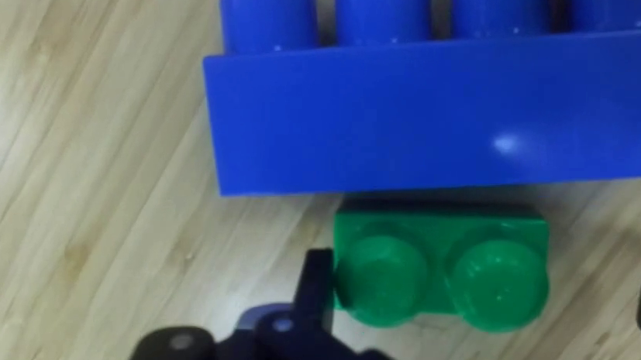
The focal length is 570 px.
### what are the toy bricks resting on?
They're lying on a light surface with a wood-grain look.

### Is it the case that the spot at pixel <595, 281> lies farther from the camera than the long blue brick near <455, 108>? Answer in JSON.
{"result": true}

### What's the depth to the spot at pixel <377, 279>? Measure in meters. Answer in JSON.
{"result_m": 0.146}

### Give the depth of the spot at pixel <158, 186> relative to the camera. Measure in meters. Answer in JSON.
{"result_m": 0.189}

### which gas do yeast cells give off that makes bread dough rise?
Carbon dioxide

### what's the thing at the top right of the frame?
It's a blue toy building brick with round studs.

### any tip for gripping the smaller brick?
Grip it by its flat sides, gently.

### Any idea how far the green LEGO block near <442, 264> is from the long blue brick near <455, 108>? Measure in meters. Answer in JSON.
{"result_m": 0.044}

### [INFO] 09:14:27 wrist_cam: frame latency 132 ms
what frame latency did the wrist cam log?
132 ms

